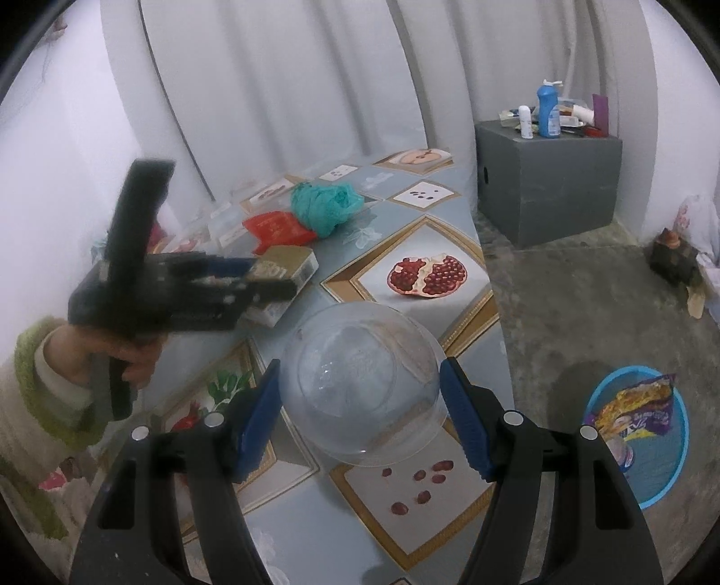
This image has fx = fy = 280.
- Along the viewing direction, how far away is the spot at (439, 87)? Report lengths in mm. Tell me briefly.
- I'd estimate 745 mm.
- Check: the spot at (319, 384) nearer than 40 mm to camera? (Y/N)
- N
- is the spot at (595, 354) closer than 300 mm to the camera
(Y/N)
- N
